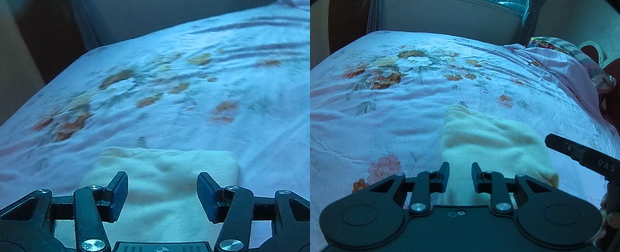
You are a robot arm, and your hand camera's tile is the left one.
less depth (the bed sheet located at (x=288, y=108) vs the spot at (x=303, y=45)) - the bed sheet located at (x=288, y=108)
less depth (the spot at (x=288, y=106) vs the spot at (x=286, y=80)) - the spot at (x=288, y=106)
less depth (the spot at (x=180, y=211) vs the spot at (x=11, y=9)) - the spot at (x=180, y=211)
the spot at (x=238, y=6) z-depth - 1558 millimeters
